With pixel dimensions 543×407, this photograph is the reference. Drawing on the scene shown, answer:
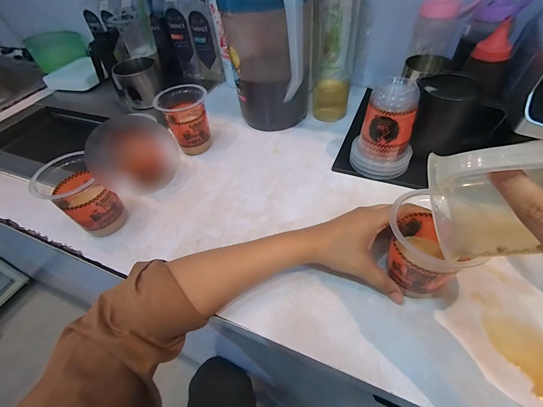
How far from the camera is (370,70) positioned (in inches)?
24.58

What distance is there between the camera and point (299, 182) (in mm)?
468

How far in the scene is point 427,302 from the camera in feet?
1.055

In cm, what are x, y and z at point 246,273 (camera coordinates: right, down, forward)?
(-2.7, 7.6, 30.8)

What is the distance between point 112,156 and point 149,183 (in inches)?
3.82

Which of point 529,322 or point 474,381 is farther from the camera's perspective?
point 529,322

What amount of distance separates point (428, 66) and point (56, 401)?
2.161 ft

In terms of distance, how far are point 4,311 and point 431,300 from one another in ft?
5.975

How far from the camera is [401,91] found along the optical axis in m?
0.384

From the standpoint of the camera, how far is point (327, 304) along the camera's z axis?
0.329 meters

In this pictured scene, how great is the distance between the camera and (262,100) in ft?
1.828

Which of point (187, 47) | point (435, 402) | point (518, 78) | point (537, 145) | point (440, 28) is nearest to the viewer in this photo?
point (537, 145)

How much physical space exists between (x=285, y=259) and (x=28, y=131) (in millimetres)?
800

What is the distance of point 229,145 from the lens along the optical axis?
552mm

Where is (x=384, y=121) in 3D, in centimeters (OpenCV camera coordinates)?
(16.0, -11.6, 39.8)

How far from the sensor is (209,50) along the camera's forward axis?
0.686m

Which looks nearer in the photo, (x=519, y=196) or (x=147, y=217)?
(x=519, y=196)

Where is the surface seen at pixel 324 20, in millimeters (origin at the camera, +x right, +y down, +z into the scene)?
(98, -335, 517)

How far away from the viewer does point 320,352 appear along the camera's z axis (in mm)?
299

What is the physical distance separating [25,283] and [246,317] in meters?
1.637

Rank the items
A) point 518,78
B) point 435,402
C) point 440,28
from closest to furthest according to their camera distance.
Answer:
point 435,402
point 518,78
point 440,28

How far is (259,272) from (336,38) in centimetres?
47.0

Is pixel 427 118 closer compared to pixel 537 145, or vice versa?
pixel 537 145
